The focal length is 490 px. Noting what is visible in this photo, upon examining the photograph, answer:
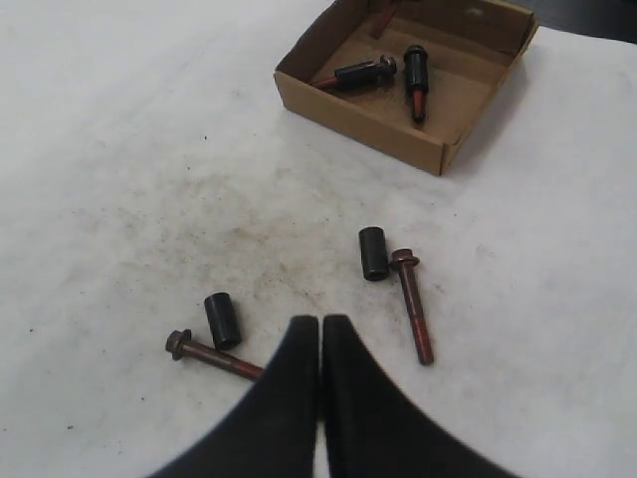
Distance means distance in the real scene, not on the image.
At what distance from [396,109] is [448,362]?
21.0cm

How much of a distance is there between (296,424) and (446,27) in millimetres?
439

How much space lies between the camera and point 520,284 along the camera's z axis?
0.324 metres

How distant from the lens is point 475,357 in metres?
0.303

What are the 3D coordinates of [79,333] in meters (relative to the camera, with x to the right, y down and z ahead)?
(-0.166, 0.081, 0.339)

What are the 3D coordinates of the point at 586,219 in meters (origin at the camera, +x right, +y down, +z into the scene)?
(0.186, 0.002, 0.341)

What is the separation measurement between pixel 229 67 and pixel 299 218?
18.1 cm

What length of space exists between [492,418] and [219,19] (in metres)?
0.428

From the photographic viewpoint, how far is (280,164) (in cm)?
39.4

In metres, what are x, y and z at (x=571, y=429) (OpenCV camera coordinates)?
(0.143, 0.121, 0.277)

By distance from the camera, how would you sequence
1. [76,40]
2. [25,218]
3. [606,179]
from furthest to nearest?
[76,40] → [25,218] → [606,179]

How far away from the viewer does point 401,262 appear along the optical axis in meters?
0.327

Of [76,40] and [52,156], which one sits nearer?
[52,156]

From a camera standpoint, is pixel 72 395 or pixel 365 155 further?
pixel 365 155

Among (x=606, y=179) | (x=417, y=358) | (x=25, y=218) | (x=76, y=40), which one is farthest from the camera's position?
(x=76, y=40)

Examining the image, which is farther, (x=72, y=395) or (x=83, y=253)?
(x=83, y=253)

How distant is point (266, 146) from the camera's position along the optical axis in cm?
40.5

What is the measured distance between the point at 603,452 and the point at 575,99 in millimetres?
261

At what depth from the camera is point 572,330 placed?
1.001 feet

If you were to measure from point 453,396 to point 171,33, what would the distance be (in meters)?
0.419

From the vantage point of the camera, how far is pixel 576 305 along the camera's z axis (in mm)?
312

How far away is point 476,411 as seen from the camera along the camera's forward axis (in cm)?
28.8

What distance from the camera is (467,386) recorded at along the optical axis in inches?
11.62
